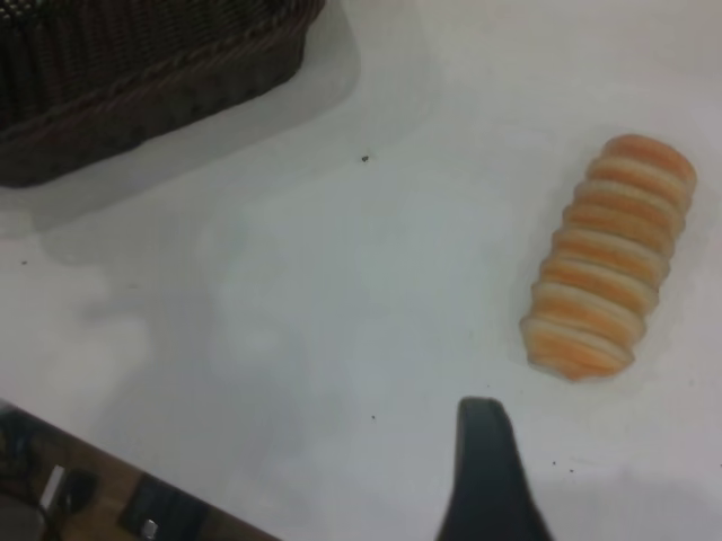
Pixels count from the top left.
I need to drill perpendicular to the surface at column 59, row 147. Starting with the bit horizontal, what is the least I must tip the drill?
10 degrees
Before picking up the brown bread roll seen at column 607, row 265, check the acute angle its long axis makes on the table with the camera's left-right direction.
65 degrees
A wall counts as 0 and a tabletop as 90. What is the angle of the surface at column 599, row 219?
69 degrees
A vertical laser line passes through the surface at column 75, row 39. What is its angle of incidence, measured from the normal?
14 degrees
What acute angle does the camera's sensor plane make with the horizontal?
21 degrees
